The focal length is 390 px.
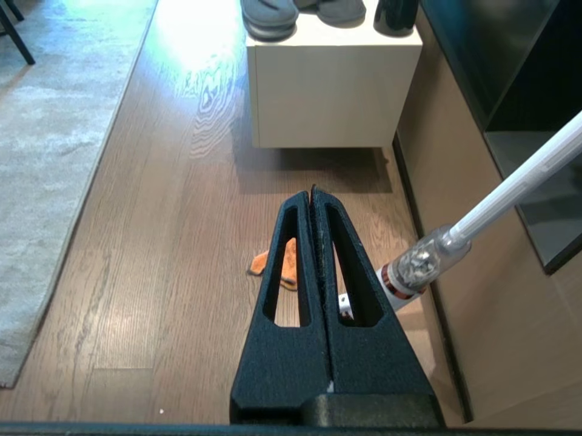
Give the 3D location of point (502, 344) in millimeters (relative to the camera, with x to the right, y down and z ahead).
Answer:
(359, 216, 669)

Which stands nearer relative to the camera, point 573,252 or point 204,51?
point 573,252

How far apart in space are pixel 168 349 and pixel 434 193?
0.699 m

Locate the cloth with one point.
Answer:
[287, 260]

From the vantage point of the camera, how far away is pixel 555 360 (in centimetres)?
55.0

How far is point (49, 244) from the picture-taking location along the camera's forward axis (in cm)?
96.5

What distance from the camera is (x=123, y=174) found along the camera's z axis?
112.8 cm

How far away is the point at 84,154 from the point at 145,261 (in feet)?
1.483

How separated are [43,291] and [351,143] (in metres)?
0.858

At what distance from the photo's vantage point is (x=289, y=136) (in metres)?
1.035

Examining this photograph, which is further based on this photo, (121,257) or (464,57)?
(121,257)

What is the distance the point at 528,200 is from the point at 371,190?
0.560 meters

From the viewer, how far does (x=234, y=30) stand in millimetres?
1639

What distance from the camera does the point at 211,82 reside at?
1.409 metres

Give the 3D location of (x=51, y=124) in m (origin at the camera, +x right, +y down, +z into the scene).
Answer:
(-0.789, -0.308, 1.236)

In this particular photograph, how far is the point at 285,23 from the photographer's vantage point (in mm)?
823

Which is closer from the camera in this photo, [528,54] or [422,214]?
[528,54]

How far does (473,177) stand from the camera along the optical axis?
29.25 inches
